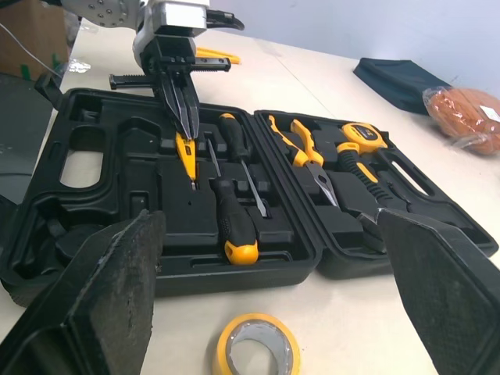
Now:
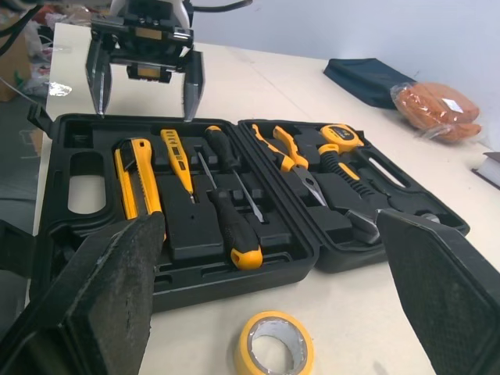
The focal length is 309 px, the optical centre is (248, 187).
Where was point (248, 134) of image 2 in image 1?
[262, 125]
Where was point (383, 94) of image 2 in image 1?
[415, 98]
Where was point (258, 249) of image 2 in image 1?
[254, 244]
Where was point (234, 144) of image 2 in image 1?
[247, 133]
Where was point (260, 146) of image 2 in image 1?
[274, 138]
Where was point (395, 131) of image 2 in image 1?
[424, 137]
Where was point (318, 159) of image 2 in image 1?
[335, 157]
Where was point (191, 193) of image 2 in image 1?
[192, 179]
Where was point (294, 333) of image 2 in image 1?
[281, 341]
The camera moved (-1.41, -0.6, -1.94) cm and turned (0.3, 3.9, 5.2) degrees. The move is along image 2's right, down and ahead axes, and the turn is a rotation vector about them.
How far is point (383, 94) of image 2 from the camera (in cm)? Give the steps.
Match in image 1: (415, 98)
Lens distortion: small
Without the rotation = (415, 98) rotated by (-0.3, -3.9, -5.2) degrees = (380, 89)
Disparity in y = 89 - 94 = -5 px, too small to triangulate
Depth ≈ 68.4 cm
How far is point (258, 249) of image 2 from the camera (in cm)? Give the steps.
Match in image 1: (254, 244)
Lens distortion: small
Without the rotation = (254, 244) rotated by (-0.3, -3.9, -5.2) degrees = (238, 246)
Disparity in x = 238 - 258 = -20 px
Pixels from centre = 238 - 248 = -10 px
Depth = (focal length × move right - pixels from centre × move ahead) / disparity = (309 × (-1.41) - (-10) × (-1.94)) / (-20) = (-435.69 - 19.4) / (-20) = -455.09 / (-20) = 22.8 cm
